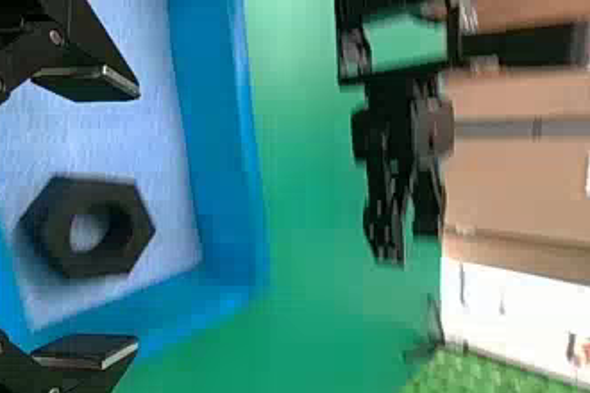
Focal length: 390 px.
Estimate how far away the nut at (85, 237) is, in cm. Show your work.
Physical size ≈ 9.0 cm
Edges: (83, 279), (90, 178)
Size in the image = √((90 − 83)² + (279 − 178)²) = 101 px
Depth = focal length × physical size / size in the image = 390 × 9.0 / 101 = 34.8 cm
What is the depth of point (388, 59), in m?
0.80
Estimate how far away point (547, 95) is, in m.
2.07
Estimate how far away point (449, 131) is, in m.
0.32
